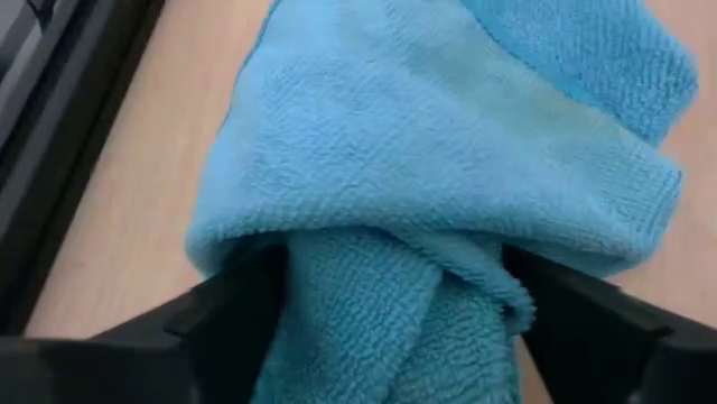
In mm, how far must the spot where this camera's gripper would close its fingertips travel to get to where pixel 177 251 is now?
72

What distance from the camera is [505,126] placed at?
0.099 m

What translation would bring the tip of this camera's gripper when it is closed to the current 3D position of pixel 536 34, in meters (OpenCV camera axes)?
(0.046, -0.074, 0.005)

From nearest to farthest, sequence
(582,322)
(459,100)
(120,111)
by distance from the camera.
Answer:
(582,322)
(459,100)
(120,111)

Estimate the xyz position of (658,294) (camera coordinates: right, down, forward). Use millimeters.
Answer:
(94, 28, 114)

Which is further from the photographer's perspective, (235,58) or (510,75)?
(235,58)

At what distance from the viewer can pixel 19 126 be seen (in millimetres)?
119

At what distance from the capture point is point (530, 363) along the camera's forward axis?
0.107 metres

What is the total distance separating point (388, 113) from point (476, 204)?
29 mm

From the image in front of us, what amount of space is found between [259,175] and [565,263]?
8.1cm

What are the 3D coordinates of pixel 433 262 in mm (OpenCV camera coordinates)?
(16, 13, 83)

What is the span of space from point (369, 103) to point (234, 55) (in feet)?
0.290

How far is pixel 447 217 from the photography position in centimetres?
7.9

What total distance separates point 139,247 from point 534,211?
0.120 meters

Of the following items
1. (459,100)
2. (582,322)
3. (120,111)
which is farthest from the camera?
(120,111)

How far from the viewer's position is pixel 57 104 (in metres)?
0.122

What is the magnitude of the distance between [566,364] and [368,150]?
6.4 cm

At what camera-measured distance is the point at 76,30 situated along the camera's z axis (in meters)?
0.133

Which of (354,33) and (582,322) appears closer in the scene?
(582,322)

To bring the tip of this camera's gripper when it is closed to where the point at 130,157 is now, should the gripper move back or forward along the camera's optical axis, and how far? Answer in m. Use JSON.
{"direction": "forward", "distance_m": 0.022}

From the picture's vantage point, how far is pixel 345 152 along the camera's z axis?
0.080 metres

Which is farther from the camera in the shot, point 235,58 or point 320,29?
point 235,58

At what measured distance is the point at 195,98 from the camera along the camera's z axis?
0.140 metres

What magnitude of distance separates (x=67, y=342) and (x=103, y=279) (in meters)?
0.094

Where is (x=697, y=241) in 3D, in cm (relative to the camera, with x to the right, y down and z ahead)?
(11.2, 1.2, 12.0)

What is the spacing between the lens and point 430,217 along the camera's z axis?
7.8 centimetres

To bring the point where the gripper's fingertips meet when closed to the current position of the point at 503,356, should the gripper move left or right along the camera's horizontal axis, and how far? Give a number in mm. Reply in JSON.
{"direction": "right", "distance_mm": 22}
